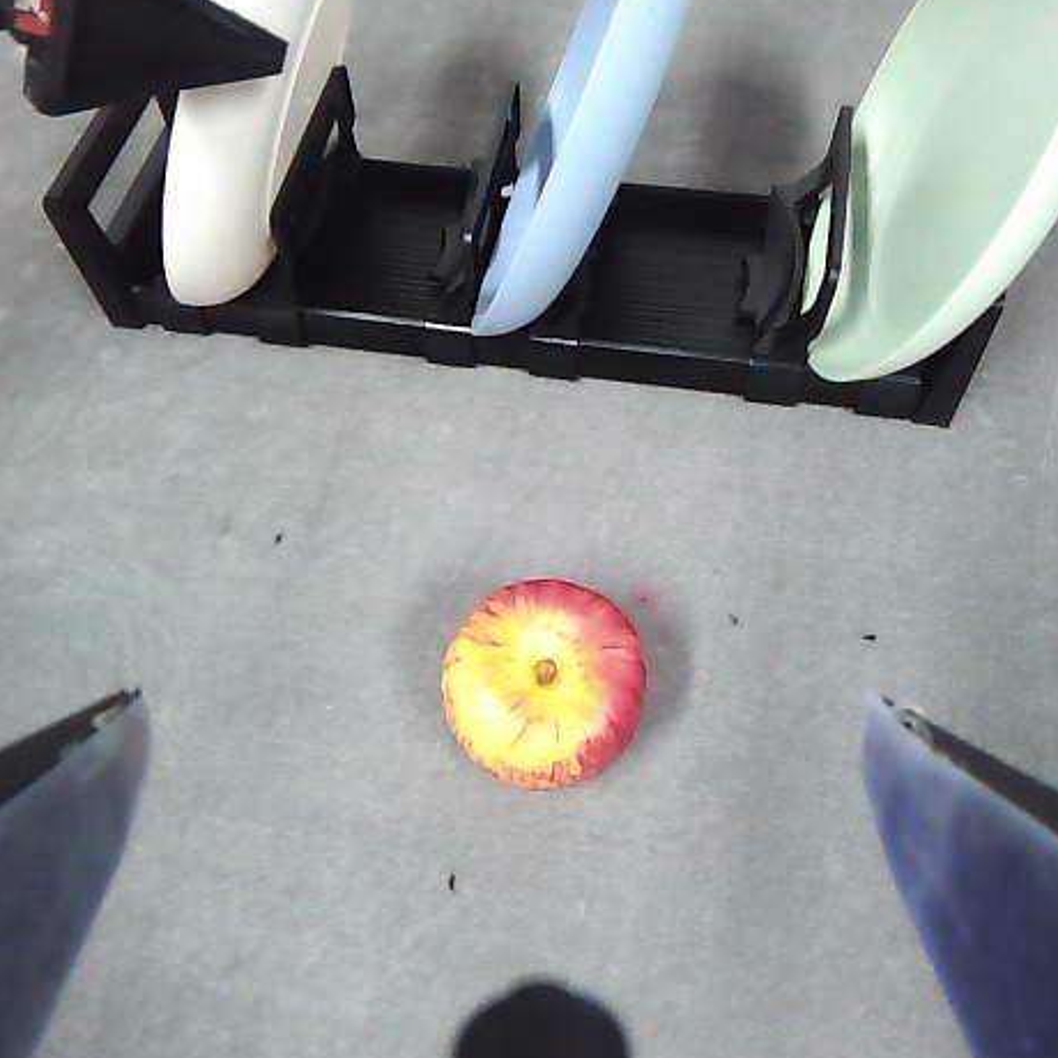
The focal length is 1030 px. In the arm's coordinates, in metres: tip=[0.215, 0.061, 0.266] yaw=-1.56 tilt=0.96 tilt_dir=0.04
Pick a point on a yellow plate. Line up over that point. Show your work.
Yellow plate: pixel (242, 152)
Going straight down, the gripper lands at: (554, 1023)
Error right in the image ≈ -0.110 m
Error up in the image ≈ 0.272 m
Image right, in the arm's axes = (cos(yaw), sin(yaw)) = (cos(-1.56), sin(-1.56)) = (0.011, -1.000)
Image up, in the arm's axes = (-sin(yaw), cos(yaw)) = (1.000, 0.011)
Move = error right × image right + error up × image up = -0.110 × (0.011, -1.000) + 0.272 × (1.000, 0.011) = (0.271, 0.113) m
New position = tip + move = (0.215, 0.061) + (0.271, 0.113) = (0.486, 0.174) m
Length of the move = √(0.271² + 0.113²) = 0.294 m
Already lined up (within 0.02 m)? 0.294 ≥ 0.02, so no
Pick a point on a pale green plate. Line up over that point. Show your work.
Pale green plate: pixel (957, 166)
Going straight down, the gripper lands at: (554, 1023)
Error right in the image ≈ 0.172 m
Error up in the image ≈ 0.311 m
Image right, in the arm's axes = (cos(yaw), sin(yaw)) = (cos(-1.56), sin(-1.56)) = (0.011, -1.000)
Image up, in the arm's axes = (-sin(yaw), cos(yaw)) = (1.000, 0.011)
Move = error right × image right + error up × image up = 0.172 × (0.011, -1.000) + 0.311 × (1.000, 0.011) = (0.313, -0.169) m
New position = tip + move = (0.215, 0.061) + (0.313, -0.169) = (0.528, -0.108) m
Length of the move = √(0.313² + (-0.169)²) = 0.356 m
Already lined up (within 0.02 m)? 0.356 ≥ 0.02, so no
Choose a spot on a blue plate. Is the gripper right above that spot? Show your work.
Blue plate: pixel (571, 157)
Going straight down, the gripper lands at: (554, 1023)
Error right in the image ≈ 0.011 m
Error up in the image ≈ 0.238 m
Image right, in the arm's axes = (cos(yaw), sin(yaw)) = (cos(-1.56), sin(-1.56)) = (0.011, -1.000)
Image up, in the arm's axes = (-sin(yaw), cos(yaw)) = (1.000, 0.011)
Move = error right × image right + error up × image up = 0.011 × (0.011, -1.000) + 0.238 × (1.000, 0.011) = (0.238, -0.008) m
New position = tip + move = (0.215, 0.061) + (0.238, -0.008) = (0.453, 0.053) m
Length of the move = √(0.238² + (-0.008)²) = 0.238 m
Lined up (within 0.02 m)? 0.238 ≥ 0.02, so no
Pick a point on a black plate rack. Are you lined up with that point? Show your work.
Black plate rack: pixel (672, 288)
Going straight down, the gripper lands at: (554, 1023)
Error right in the image ≈ 0.061 m
Error up in the image ≈ 0.320 m
Image right, in the arm's axes = (cos(yaw), sin(yaw)) = (cos(-1.56), sin(-1.56)) = (0.011, -1.000)
Image up, in the arm's axes = (-sin(yaw), cos(yaw)) = (1.000, 0.011)
Move = error right × image right + error up × image up = 0.061 × (0.011, -1.000) + 0.320 × (1.000, 0.011) = (0.321, -0.057) m
New position = tip + move = (0.215, 0.061) + (0.321, -0.057) = (0.536, 0.004) m
Length of the move = √(0.321² + (-0.057)²) = 0.326 m
Lined up (within 0.02 m)? 0.326 ≥ 0.02, so no
